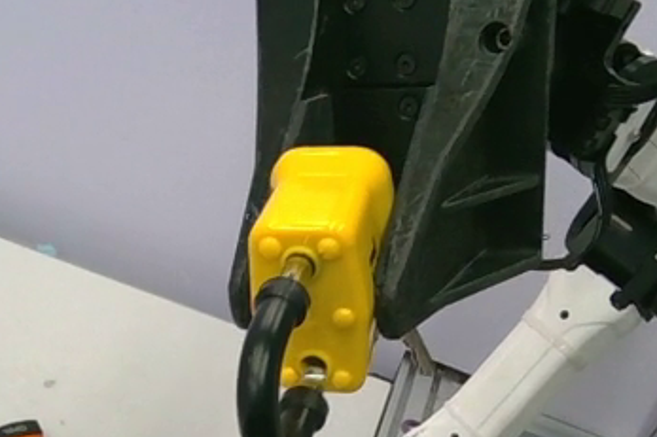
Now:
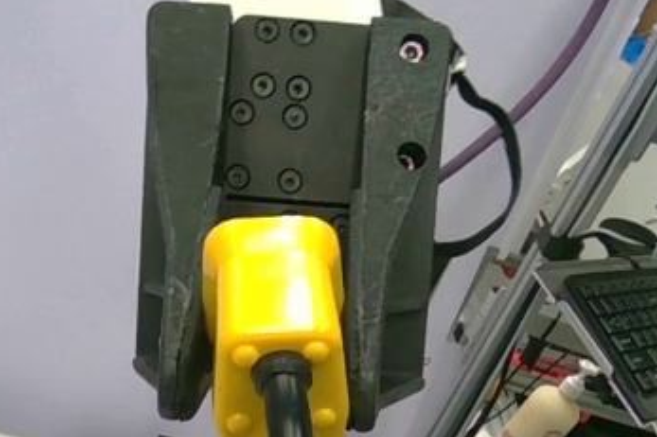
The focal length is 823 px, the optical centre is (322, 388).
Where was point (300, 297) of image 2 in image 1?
moved
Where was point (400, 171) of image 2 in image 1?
moved
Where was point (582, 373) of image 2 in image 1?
out of view
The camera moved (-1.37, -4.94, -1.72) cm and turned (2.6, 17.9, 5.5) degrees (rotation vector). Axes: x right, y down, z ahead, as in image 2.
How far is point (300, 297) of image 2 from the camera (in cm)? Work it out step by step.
Same point in image 1: it moved, so can't triangulate
Estimated depth ≈ 14.7 cm
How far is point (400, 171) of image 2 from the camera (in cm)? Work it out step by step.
Same point in image 1: it moved, so can't triangulate
Estimated depth ≈ 20.2 cm
